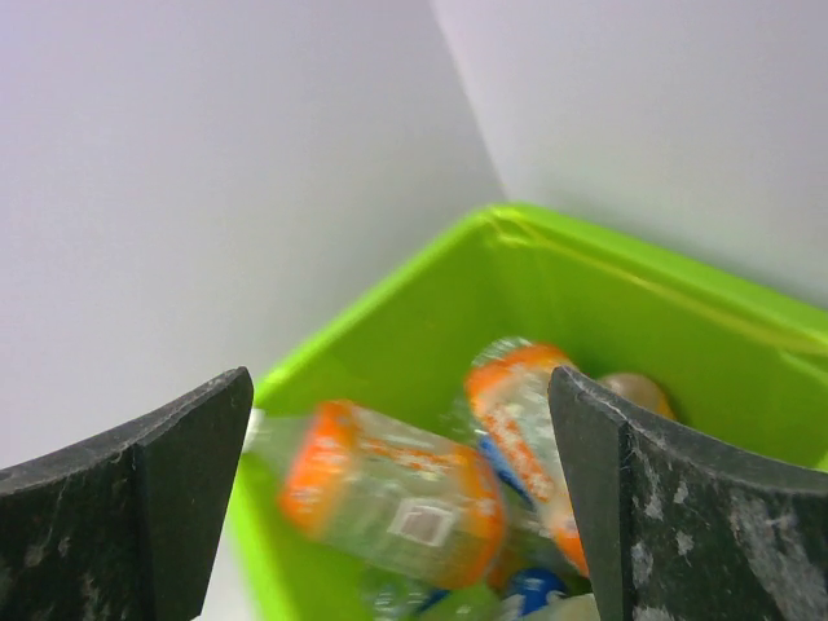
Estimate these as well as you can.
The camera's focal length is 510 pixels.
**Should a helper move the bin seen at column 738, row 349 left or right, as seen here, to put it in line with the gripper?**
left

**The bin seen at column 738, row 349 is where the bottle seen at column 378, row 488 has to end up. Which way does it move, left or right?**
right

**vertically in the picture, does the bottle seen at column 378, row 488 go down or up to reach the bin seen at column 738, row 349?**
up

